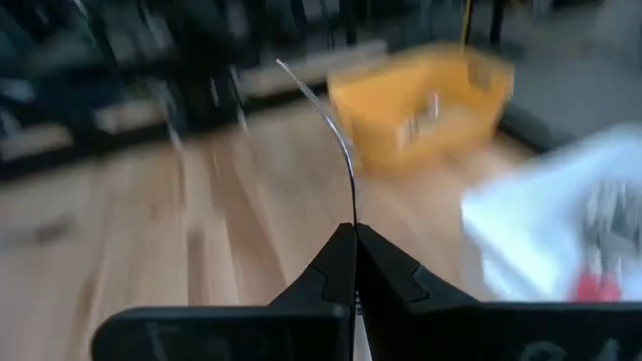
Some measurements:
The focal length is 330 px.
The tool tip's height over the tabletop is 168mm.
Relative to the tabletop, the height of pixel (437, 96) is 15mm.
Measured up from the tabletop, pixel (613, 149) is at 72mm.
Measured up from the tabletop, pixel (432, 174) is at 0mm.
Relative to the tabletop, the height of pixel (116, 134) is 26mm.
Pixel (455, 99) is 19mm above the tabletop.
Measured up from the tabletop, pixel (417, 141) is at 37mm.
